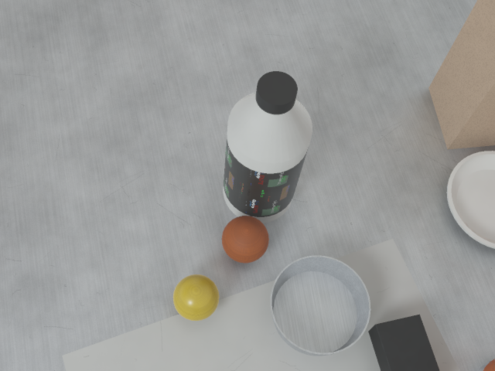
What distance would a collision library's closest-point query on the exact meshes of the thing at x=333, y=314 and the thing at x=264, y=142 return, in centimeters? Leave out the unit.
5
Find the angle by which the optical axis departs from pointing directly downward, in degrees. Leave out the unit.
26
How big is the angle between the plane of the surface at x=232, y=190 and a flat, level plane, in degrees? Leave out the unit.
90
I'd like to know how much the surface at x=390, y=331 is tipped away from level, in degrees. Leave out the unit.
0
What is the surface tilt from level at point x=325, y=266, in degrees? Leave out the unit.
81
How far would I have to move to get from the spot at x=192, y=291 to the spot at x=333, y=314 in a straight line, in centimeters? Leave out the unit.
13
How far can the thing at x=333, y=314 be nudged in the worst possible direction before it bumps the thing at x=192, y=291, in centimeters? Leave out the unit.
4
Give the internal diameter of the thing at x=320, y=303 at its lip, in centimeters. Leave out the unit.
8
